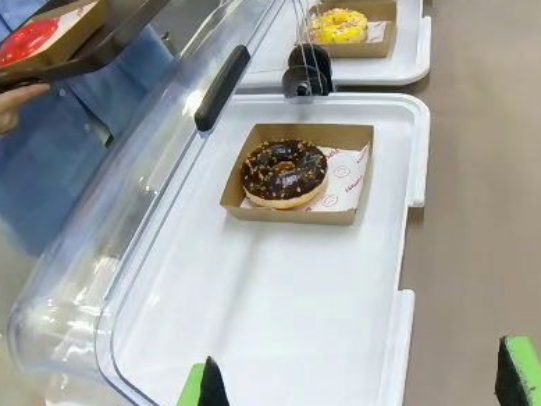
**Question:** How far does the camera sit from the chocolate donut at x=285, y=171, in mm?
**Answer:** 525 millimetres

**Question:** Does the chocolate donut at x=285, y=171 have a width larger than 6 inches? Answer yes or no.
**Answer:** No

